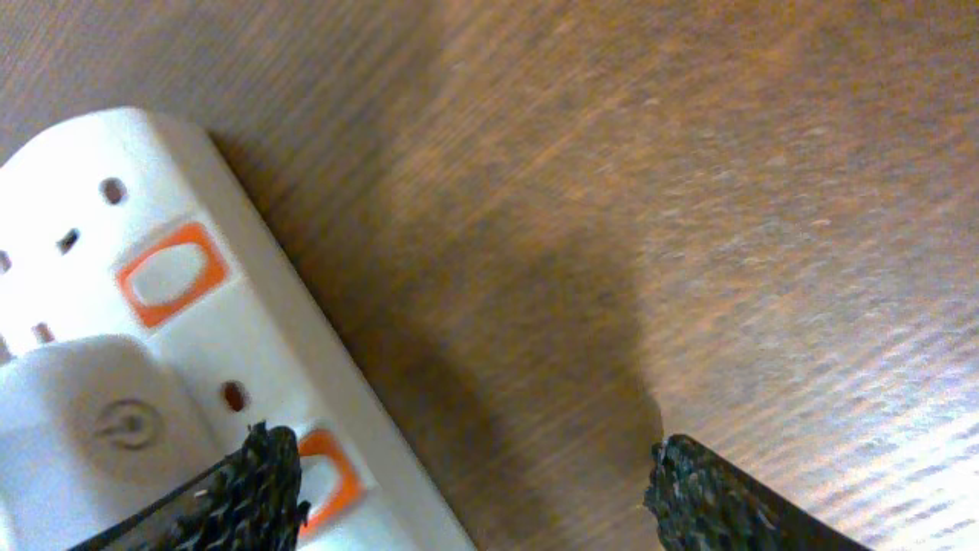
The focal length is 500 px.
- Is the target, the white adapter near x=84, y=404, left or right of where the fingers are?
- left
